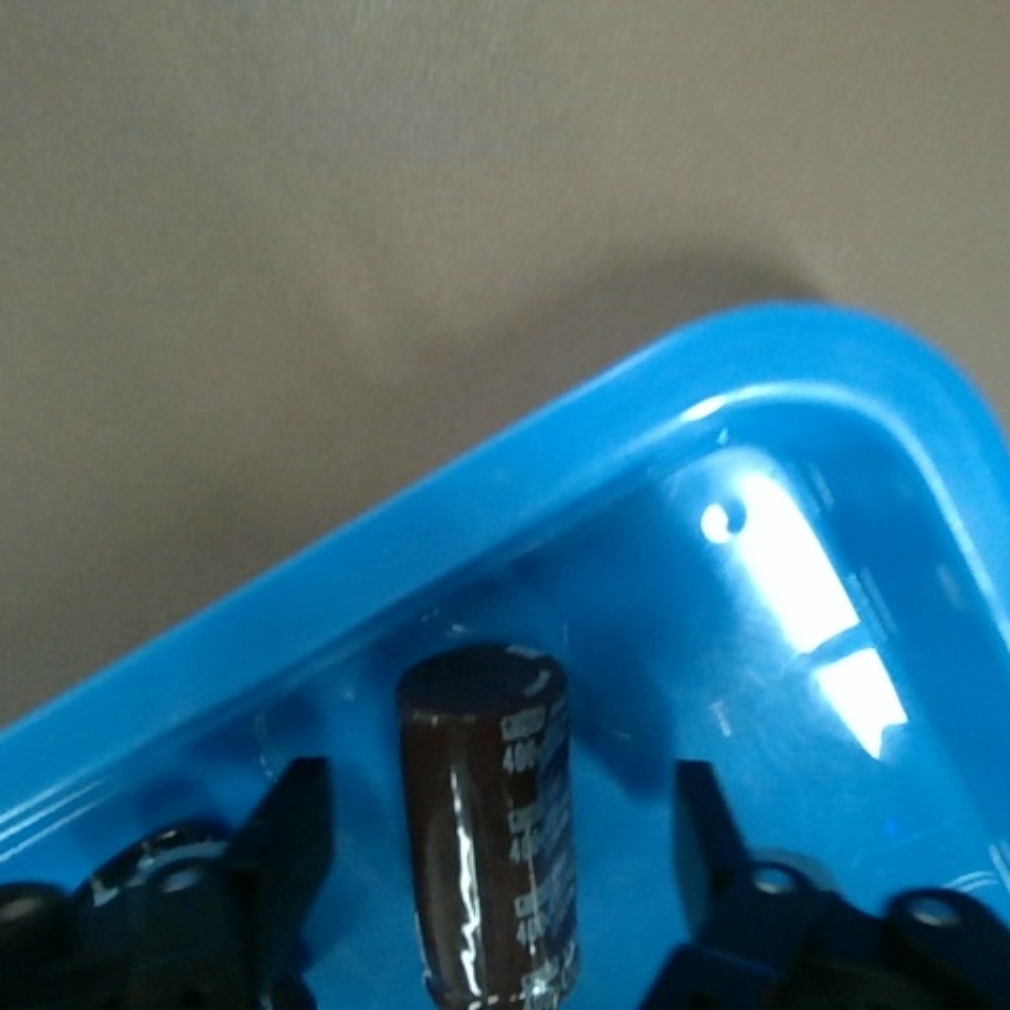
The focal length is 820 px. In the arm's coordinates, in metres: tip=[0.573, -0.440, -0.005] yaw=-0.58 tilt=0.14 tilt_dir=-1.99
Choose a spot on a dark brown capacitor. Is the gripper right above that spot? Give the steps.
Dark brown capacitor: at (489, 811)
Spot straight below the gripper: (500, 822)
Offset right in the image: about 0.000 m
Offset up in the image: about 0.020 m
Image right, in the arm's axes = (cos(yaw), sin(yaw)) = (cos(-0.58), sin(-0.58)) = (0.836, -0.548)
Image up, in the arm's axes = (-sin(yaw), cos(yaw)) = (0.548, 0.836)
Move = offset right * image right + offset up * image up = 0.000 * (0.836, -0.548) + 0.020 * (0.548, 0.836) = (0.011, 0.017) m
Target = tip + move = (0.573, -0.440) + (0.011, 0.017) = (0.584, -0.423) m
Distance to move = sqrt(0.011^2 + 0.017^2) = 0.02025 m
Lined up (within 0.02 m)? 0.02025 >= 0.02, so no
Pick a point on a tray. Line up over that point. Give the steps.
Tray: at (861, 358)
Spot straight below the gripper: (500, 822)
Offset right in the image: about 0.053 m
Offset up in the image: about 0.092 m
Image right, in the arm's axes = (cos(yaw), sin(yaw)) = (cos(-0.58), sin(-0.58)) = (0.836, -0.548)
Image up, in the arm's axes = (-sin(yaw), cos(yaw)) = (0.548, 0.836)
Move = offset right * image right + offset up * image up = 0.053 * (0.836, -0.548) + 0.092 * (0.548, 0.836) = (0.095, 0.048) m
Target = tip + move = (0.573, -0.440) + (0.095, 0.048) = (0.668, -0.392) m
Distance to move = sqrt(0.095^2 + 0.048^2) = 0.106 m
Lined up before the move (within 0.02 m)? 0.106 >= 0.02, so no
